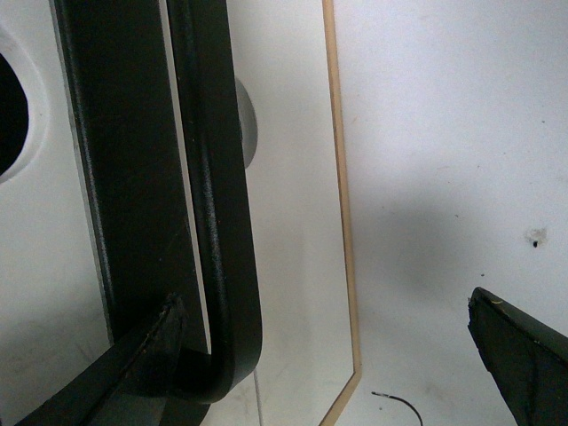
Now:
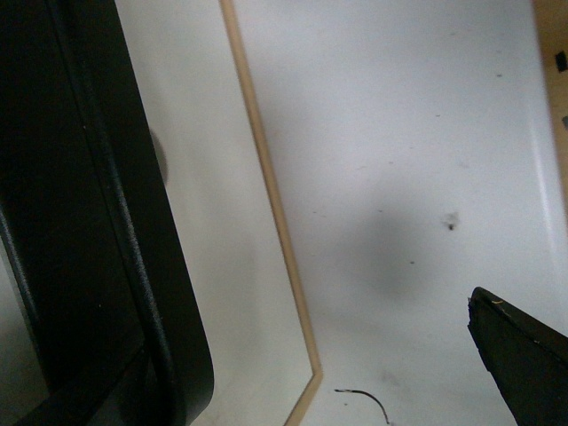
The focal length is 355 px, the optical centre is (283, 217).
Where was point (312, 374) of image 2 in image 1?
[353, 372]
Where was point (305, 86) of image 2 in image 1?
[396, 73]
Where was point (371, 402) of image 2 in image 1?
[408, 411]
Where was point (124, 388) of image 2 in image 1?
on the gripper
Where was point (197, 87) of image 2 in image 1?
[290, 59]
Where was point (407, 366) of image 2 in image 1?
[456, 382]
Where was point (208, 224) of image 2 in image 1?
[283, 202]
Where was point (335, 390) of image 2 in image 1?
[373, 392]
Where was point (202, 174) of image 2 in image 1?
[285, 149]
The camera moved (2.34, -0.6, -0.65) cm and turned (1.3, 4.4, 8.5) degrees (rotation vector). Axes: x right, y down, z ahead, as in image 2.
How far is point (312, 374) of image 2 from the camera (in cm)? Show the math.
Match in image 1: (353, 372)
Lens distortion: small
With the camera's turn undone = (353, 372) rotated by (-1.3, -4.4, -8.5) degrees = (348, 369)
Parallax in x = 348 − 312 = 36 px
Pixels from centre = 348 − 283 = 65 px
Depth = (focal length × move right − pixels from centre × move ahead) ÷ parallax = (355 × 2.34 − 65 × (-0.65)) ÷ 36 = (830.7 − (-42.25)) ÷ 36 = 872.95 ÷ 36 = 24.2 cm
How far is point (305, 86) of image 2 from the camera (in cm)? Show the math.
Match in image 1: (396, 73)
Lens distortion: small
With the camera's turn undone = (396, 73) rotated by (-1.3, -4.4, -8.5) degrees = (345, 72)
Parallax in x = 345 − 305 = 40 px
Pixels from centre = 345 − 283 = 62 px
Depth = (focal length × move right − pixels from centre × move ahead) ÷ parallax = (355 × 2.34 − 62 × (-0.65)) ÷ 40 = (830.7 − (-40.3)) ÷ 40 = 871 ÷ 40 = 21.8 cm
